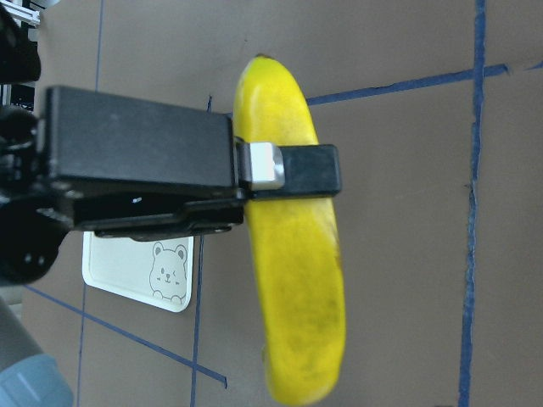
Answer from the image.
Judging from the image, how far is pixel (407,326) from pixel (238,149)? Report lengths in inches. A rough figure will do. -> 13 in
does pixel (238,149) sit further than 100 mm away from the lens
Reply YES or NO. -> YES
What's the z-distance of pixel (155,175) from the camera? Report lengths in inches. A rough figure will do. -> 5 in
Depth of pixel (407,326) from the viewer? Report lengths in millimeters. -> 411 mm
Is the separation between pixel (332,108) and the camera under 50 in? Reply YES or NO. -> YES
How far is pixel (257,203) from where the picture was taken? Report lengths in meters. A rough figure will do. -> 0.17 m
